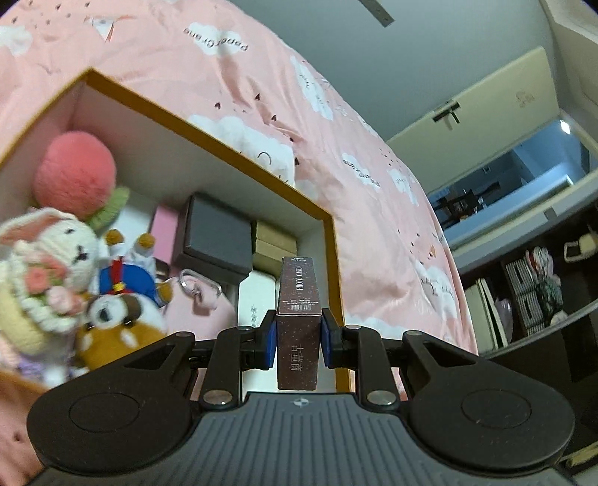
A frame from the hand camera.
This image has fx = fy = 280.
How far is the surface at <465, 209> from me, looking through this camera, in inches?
approximately 163.3 inches
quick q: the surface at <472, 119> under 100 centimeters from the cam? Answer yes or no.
no
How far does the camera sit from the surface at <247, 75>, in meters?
approximately 0.493 meters
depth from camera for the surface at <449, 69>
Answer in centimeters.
approximately 153.1 centimeters
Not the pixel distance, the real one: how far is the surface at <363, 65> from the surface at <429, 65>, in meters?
approximately 0.510 meters
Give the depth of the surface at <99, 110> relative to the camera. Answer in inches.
approximately 6.6 inches
